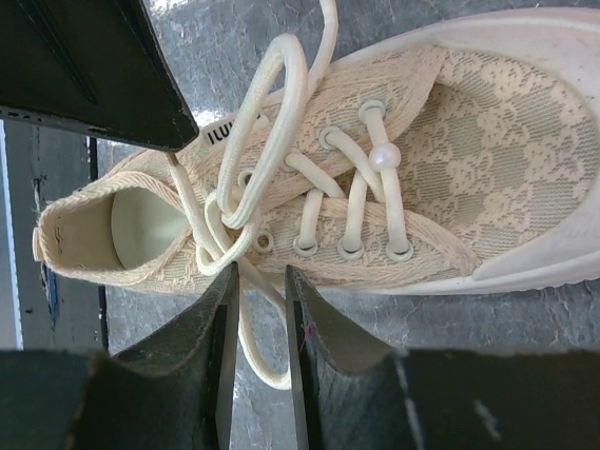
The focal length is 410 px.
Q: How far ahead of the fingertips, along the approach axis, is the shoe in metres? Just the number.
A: 0.027
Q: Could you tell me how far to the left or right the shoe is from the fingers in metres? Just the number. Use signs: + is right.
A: 0.059
